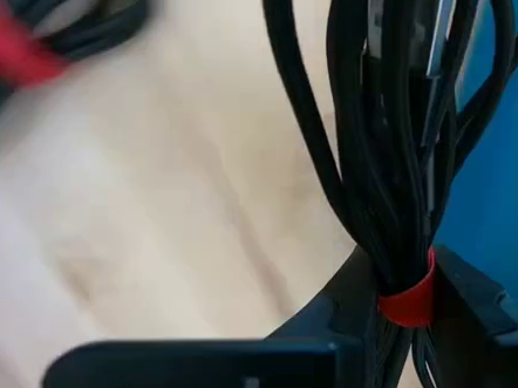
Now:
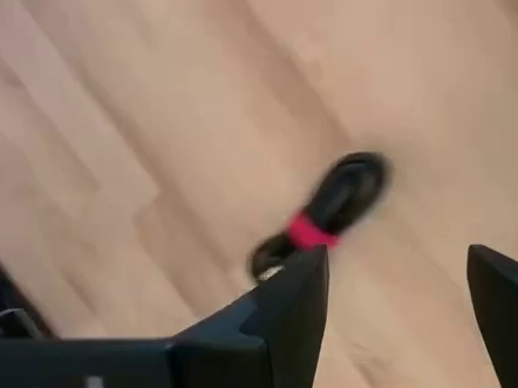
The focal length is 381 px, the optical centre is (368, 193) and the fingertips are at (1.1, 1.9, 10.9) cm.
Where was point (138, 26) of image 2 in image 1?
out of view
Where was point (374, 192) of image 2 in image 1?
[136, 22]
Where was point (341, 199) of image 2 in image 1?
[79, 8]
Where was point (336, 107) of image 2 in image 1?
out of view
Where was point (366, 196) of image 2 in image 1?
[125, 21]
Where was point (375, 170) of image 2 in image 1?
out of view
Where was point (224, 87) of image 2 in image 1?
out of view
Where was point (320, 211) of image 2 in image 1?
[35, 10]
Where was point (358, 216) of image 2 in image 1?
[110, 49]
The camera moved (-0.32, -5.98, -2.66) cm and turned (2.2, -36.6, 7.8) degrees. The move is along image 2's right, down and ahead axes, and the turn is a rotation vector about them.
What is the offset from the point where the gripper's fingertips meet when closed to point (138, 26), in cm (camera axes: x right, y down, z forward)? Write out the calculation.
Match in image 1: out of view, so can't triangulate
Depth ≈ 25.9 cm
Right of the camera ≈ -15.8 cm
Down from the camera ≈ -11.5 cm
Offset = (right, down, depth) - fingertips = (-15.8, -11.5, 25.9) - (1.1, 1.9, 10.9) = (-16.9, -13.4, 15.0) cm
Would the fingertips close on that exact spot? no
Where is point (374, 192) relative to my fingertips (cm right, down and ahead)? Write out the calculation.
Match in image 1: (136, 22)
Lens distortion: small
Corrected for the turn = (136, 22) rotated by (-2.2, 36.6, -7.8) degrees = (388, 76)
Shift in y = 76 - 192 = -116 px
Pixels from centre = 76 - 193 = -117 px
Depth = (focal length × move down - pixels from centre × move ahead) / shift = (381 × (-5.98) - (-117) × (-2.66)) / (-116) = (-2278.38 - 311.22) / (-116) = -2589.6 / (-116) = 22.3 cm
Right of the camera = (x - centre x) × depth / focal length = (374 - 368) × 22.3 / 381 = 0.4 cm
Down from the camera = (y - centre y) × depth / focal length = (192 - 193) × 22.3 / 381 = -0.1 cm
Offset = (right, down, depth) - fingertips = (0.4, -0.1, 22.3) - (1.1, 1.9, 10.9) = (-0.7, -2.0, 11.4) cm
Would the fingertips close on that exact spot? no
